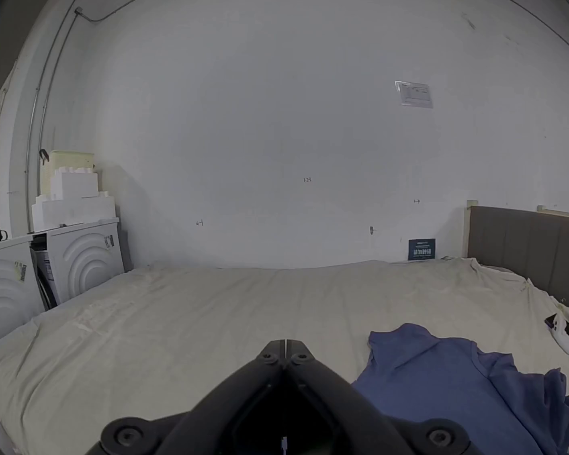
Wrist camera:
1. Camera-to-point at x=321, y=211 range? No need to be exact.
120 cm
2. Camera-to-point at x=261, y=242 range? No need to be exact.
126 cm
3. Camera-to-point at x=232, y=160 range? No need to be exact.
123 cm
4. Camera-to-point at x=383, y=295 range? No need to be exact.
72 cm
5. Camera-to-point at x=336, y=396 range? No need to be exact.
6 cm
6. Camera-to-point at x=345, y=309 range? No need to be exact.
66 cm
7. Report the depth value at the point at x=359, y=98. No need to be exact.
109 cm
